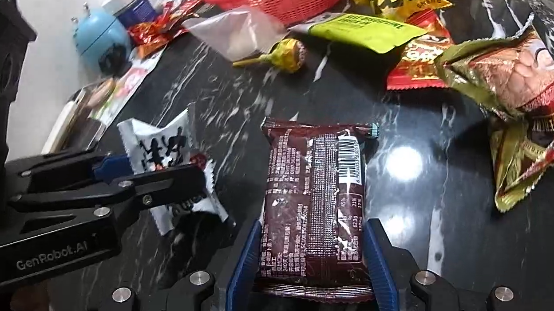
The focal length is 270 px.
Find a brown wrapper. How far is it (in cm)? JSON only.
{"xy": [314, 202], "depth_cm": 11.7}
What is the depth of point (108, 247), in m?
0.076
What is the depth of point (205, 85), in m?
0.238
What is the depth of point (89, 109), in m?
0.292
